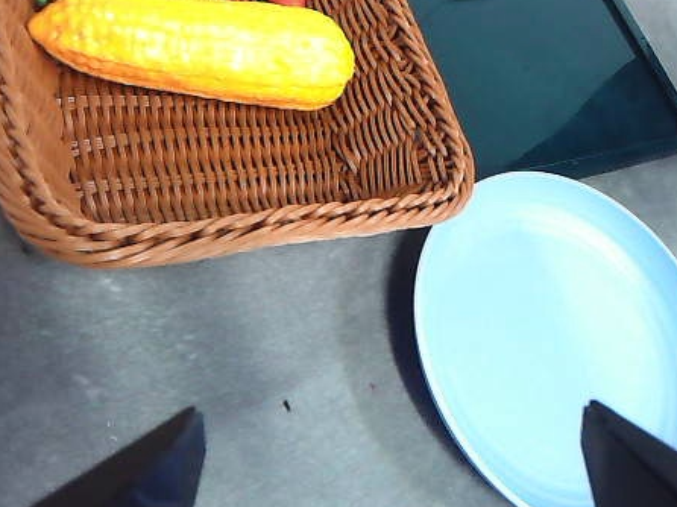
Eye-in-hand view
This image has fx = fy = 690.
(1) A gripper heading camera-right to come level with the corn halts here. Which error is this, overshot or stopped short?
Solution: Overshot.
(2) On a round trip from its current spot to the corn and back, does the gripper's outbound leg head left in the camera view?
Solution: Yes.
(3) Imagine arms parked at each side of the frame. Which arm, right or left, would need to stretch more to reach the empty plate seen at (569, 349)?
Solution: Left.
